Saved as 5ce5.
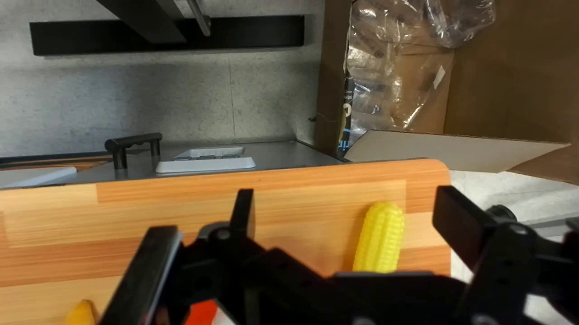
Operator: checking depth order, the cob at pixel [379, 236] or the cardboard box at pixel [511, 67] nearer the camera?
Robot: cob
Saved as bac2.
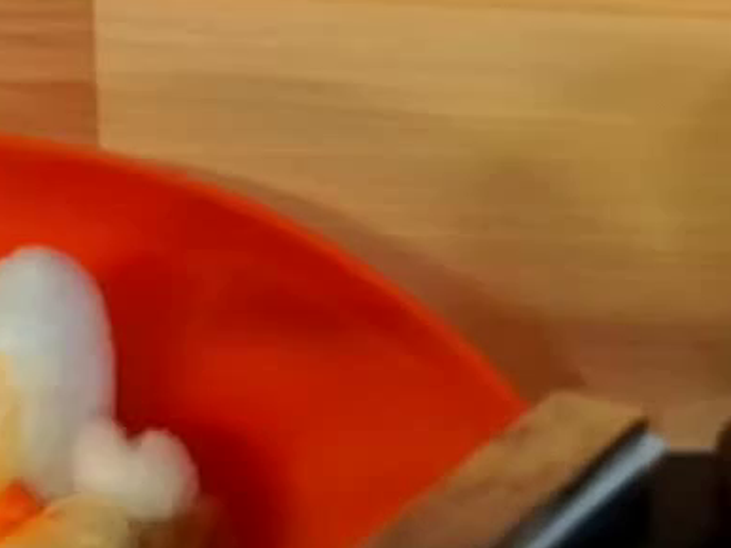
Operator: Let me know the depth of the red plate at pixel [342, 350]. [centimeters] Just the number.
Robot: 19.8
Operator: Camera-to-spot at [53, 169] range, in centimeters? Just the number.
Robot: 19.5
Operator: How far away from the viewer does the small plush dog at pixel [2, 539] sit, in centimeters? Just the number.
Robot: 18.1
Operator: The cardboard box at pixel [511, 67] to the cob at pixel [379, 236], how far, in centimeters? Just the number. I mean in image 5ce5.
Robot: 58.8
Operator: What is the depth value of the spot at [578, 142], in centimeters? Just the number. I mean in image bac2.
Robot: 19.0
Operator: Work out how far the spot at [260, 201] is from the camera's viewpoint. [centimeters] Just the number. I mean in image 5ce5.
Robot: 27.6
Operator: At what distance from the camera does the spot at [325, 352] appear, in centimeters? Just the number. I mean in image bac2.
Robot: 19.8
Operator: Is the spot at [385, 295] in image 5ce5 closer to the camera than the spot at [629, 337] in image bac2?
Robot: yes
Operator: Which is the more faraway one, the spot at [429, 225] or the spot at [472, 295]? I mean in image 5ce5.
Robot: spot at [429, 225]
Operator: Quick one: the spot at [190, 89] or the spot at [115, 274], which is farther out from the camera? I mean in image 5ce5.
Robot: spot at [190, 89]
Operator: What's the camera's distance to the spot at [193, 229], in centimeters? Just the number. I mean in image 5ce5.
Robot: 27.2
